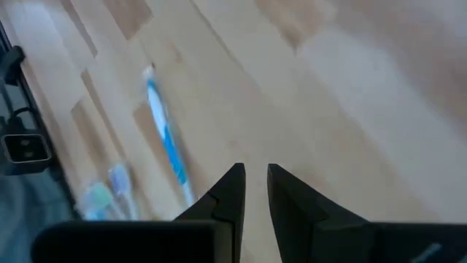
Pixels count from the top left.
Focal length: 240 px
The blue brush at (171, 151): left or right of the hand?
left
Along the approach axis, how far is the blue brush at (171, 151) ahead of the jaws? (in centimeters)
12.6
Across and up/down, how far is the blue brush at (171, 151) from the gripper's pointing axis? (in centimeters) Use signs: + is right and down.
[-7.4, 4.9]
